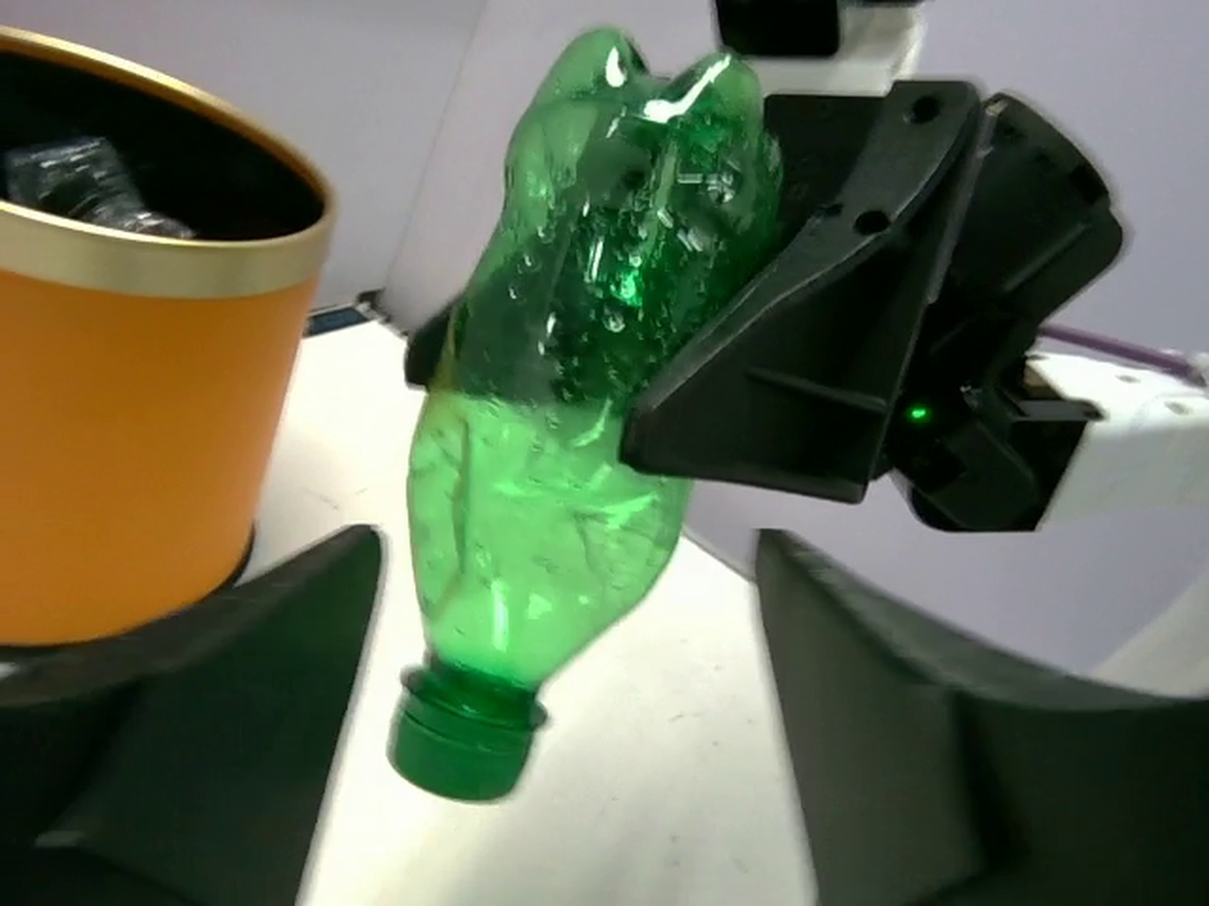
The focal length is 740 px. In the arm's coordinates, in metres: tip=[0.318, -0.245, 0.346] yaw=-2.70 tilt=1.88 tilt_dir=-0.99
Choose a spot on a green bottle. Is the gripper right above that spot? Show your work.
Green bottle: at (639, 178)
Spot straight below the gripper: (479, 695)
Gap right in the picture ≈ -0.011 m, after correcting for the viewing angle (in raw pixels, the point is right of the landing spot)
Gap up in the picture ≈ 0.049 m
Picture right, in the arm's axes = (cos(yaw), sin(yaw)) = (cos(-2.70), sin(-2.70)) = (-0.904, -0.427)
Picture up, in the arm's axes = (-sin(yaw), cos(yaw)) = (0.427, -0.904)
Move = gap right · picture right + gap up · picture up = -0.011 · (-0.904, -0.427) + 0.049 · (0.427, -0.904) = (0.031, -0.040) m
New position = tip + move = (0.318, -0.245) + (0.031, -0.040) = (0.349, -0.285) m
Length of the move = √(0.031² + (-0.040)²) = 0.051 m
Lined up (within 0.02 m)? 0.051 ≥ 0.02, so no
